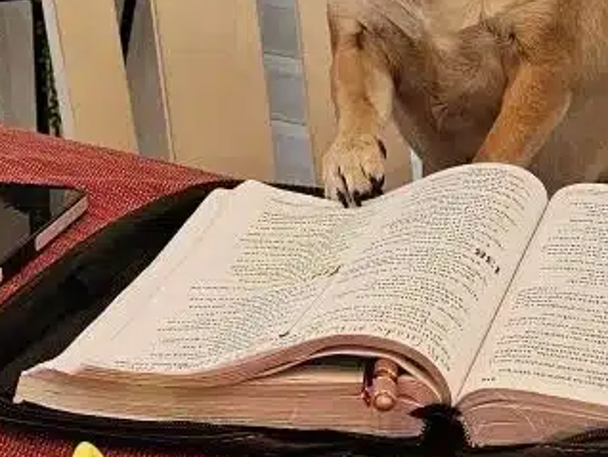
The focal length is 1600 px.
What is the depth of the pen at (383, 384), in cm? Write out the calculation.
Opposite edges: (382, 357), (379, 411)
True size across the line of sight: about 2.6 cm
Size in pixels = sqrt((382 - 379)^2 + (411 - 357)^2) = 54 px
Distance = focal length * true size / size in pixels = 1600 * 2.6 / 54 = 77.0 cm
